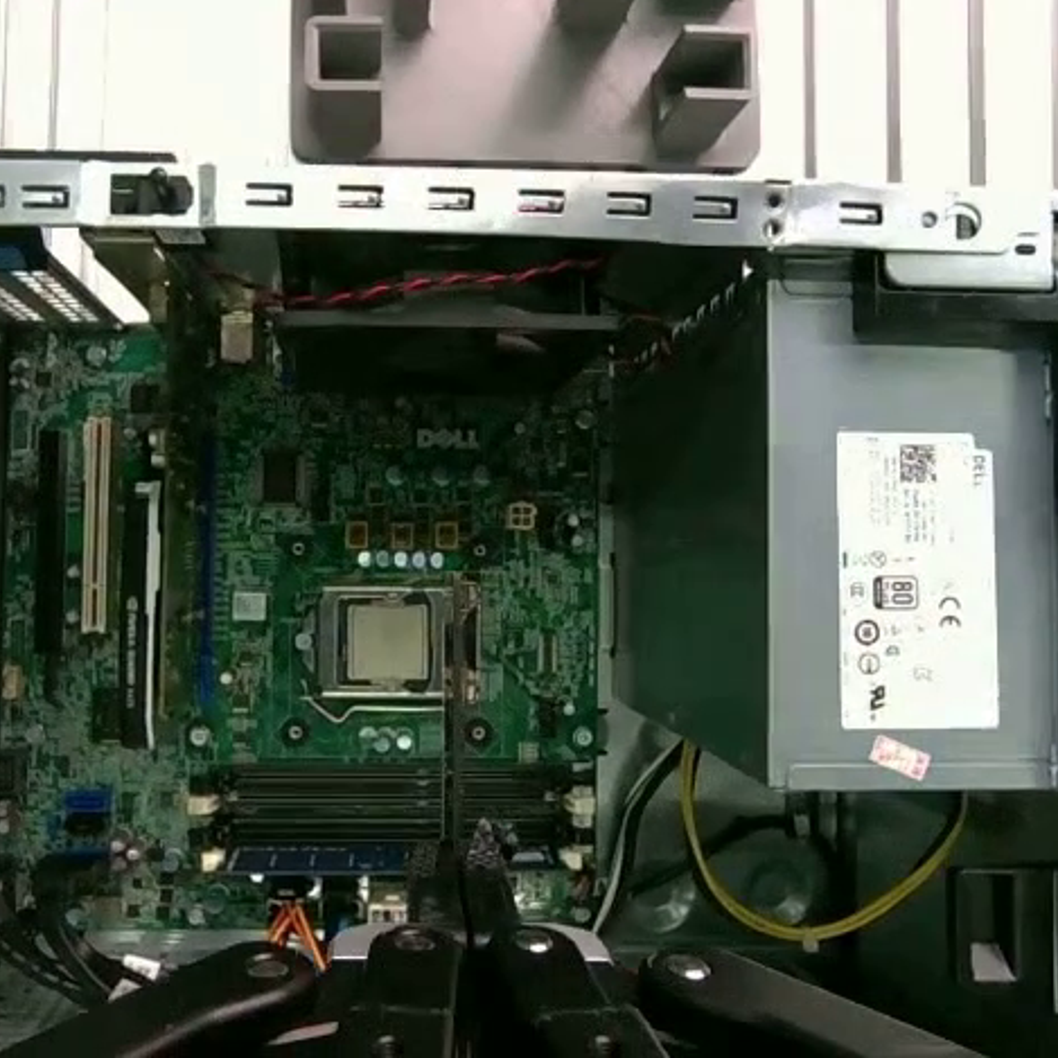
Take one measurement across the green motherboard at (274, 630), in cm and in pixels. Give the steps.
True size ≈ 24.4 cm
Opposite edges: (5, 620), (598, 642)
Size in the image = √((598 − 5)² + (642 − 620)²) = 593 px
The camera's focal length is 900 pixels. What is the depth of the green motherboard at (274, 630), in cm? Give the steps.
Depth = focal length × true size / size in the image = 900 × 24.4 / 593 = 37.0 cm
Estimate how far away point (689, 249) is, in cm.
22.5
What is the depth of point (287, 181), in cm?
21.5
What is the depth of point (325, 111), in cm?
35.9
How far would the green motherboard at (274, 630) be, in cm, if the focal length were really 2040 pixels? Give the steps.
Depth = focal length × true size / size in the image = 2040 × 24.4 / 593 = 83.9 cm
